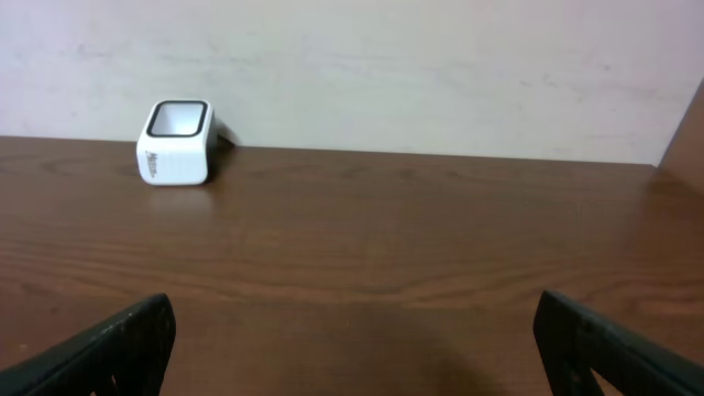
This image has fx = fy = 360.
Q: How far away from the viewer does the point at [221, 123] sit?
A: That's 57.0 centimetres.
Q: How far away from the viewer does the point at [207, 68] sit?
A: That's 52.9 centimetres.
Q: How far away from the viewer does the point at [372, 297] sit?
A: That's 32.0 centimetres.
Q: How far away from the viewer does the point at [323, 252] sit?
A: That's 37.1 centimetres.
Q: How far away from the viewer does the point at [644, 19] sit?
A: That's 48.1 centimetres.
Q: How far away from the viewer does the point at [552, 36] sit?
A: That's 49.4 centimetres.
